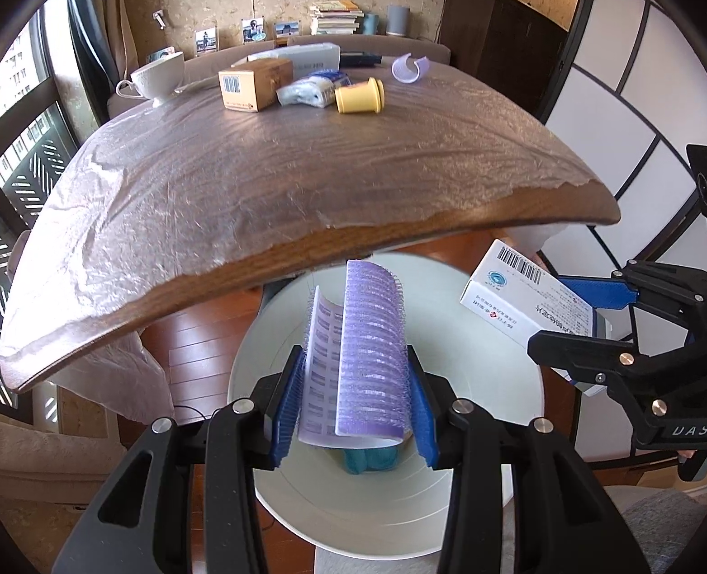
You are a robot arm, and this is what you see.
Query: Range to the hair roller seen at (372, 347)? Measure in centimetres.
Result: 9.0 cm
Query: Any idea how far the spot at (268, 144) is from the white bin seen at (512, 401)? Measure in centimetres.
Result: 31.7 cm
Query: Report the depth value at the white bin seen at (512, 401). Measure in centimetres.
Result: 22.5 cm
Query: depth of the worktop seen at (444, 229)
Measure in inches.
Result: 6.0 in
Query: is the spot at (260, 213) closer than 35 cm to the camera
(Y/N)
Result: Y
